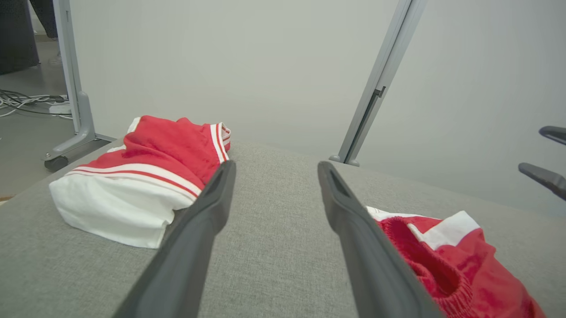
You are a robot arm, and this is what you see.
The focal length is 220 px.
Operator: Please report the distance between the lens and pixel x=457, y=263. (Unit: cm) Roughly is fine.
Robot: 20 cm
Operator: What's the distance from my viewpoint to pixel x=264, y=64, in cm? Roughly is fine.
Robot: 66 cm
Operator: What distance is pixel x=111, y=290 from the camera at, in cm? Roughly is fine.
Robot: 17 cm
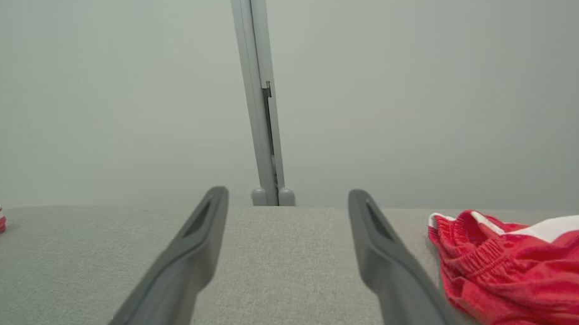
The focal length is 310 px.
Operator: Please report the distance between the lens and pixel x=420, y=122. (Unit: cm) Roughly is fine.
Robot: 63 cm
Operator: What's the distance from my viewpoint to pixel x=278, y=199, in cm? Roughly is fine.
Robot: 79 cm
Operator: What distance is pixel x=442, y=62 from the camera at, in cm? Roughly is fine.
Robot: 58 cm
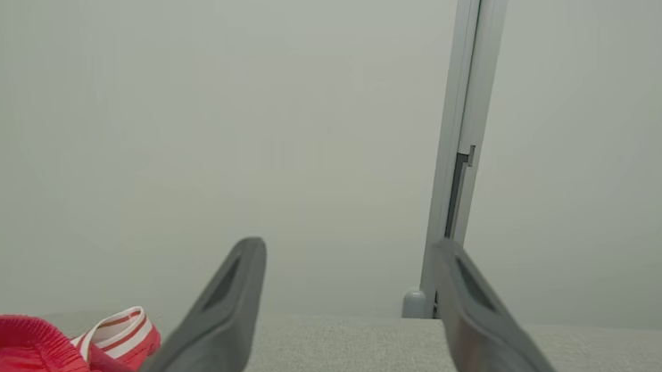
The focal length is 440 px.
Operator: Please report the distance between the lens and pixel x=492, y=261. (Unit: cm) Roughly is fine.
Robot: 73 cm
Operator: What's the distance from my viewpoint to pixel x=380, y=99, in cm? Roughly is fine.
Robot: 67 cm
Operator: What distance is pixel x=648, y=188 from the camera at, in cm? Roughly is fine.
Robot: 67 cm
